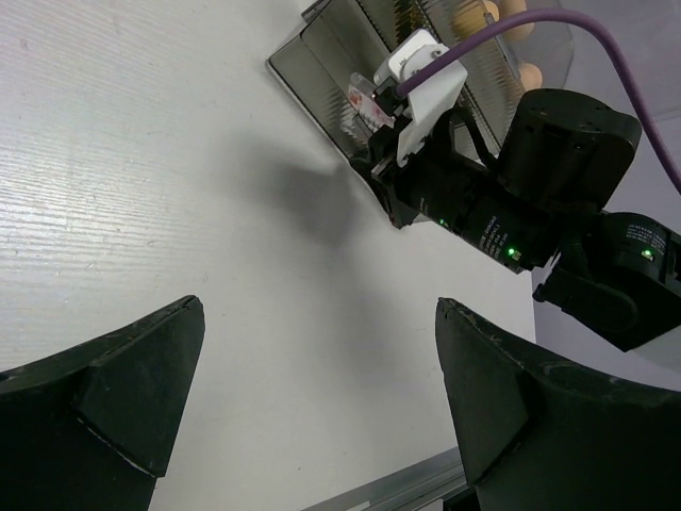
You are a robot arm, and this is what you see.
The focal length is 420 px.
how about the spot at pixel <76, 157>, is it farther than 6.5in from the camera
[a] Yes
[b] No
[a]
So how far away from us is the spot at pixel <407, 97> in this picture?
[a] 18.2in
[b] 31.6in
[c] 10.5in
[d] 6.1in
[c]
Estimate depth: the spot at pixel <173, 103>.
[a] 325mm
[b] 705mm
[a]
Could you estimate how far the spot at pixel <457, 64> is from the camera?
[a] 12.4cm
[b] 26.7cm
[b]
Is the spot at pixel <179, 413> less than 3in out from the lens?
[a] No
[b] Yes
[a]
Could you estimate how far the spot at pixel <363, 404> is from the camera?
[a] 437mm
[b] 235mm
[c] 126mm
[a]
